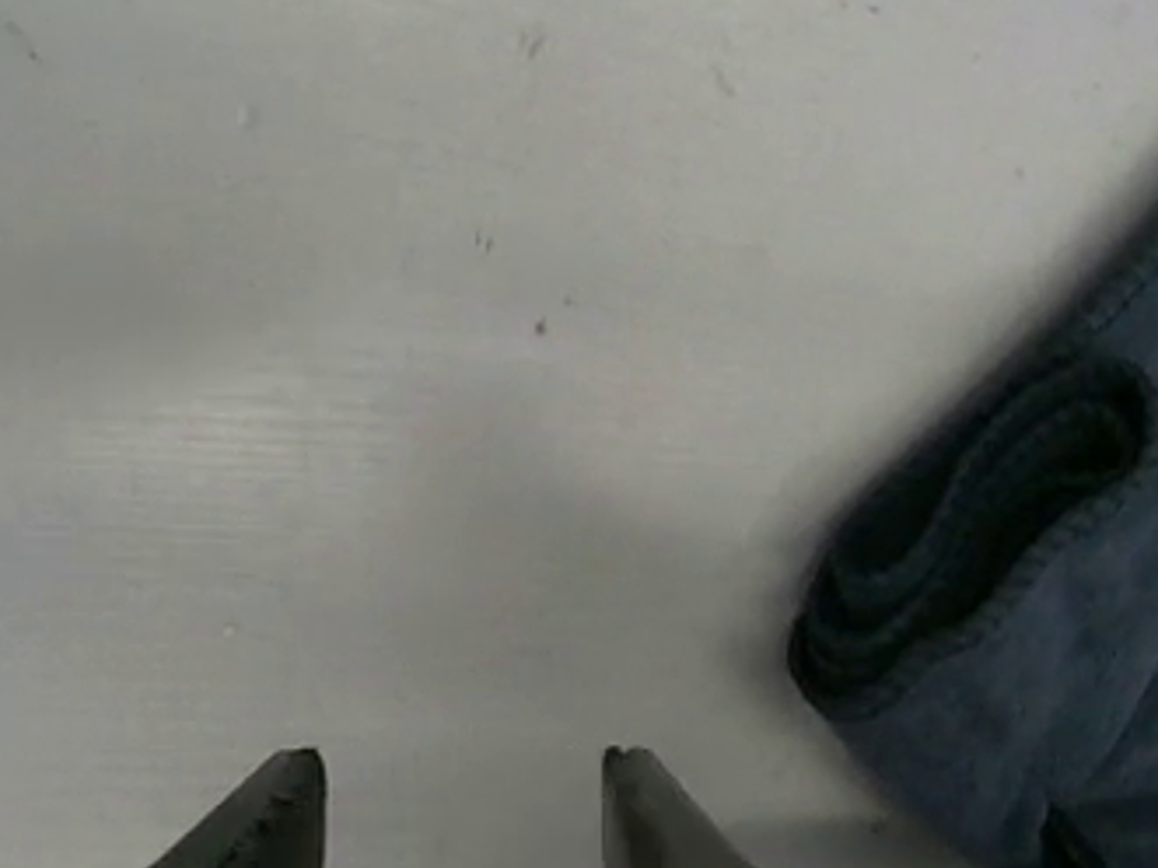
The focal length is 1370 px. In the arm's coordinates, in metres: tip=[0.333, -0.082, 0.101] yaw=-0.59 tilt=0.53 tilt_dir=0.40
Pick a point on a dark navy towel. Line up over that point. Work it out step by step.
Dark navy towel: pixel (1135, 593)
Going straight down, the gripper lands at: (318, 482)
Gap right in the image ≈ 0.148 m
Gap up in the image ≈ -0.029 m
Image right, in the arm's axes = (cos(yaw), sin(yaw)) = (cos(-0.59), sin(-0.59)) = (0.831, -0.556)
Image up, in the arm's axes = (-sin(yaw), cos(yaw)) = (0.556, 0.831)
Move = gap right × image right + gap up × image up = 0.148 × (0.831, -0.556) + (-0.029) × (0.556, 0.831) = (0.107, -0.106) m
Target = tip + move = (0.333, -0.082) + (0.107, -0.106) = (0.440, -0.188) m
Length of the move = √(0.107² + (-0.106)²) = 0.151 m
Lined up before moving (within 0.02 m)? 0.151 ≥ 0.02, so no
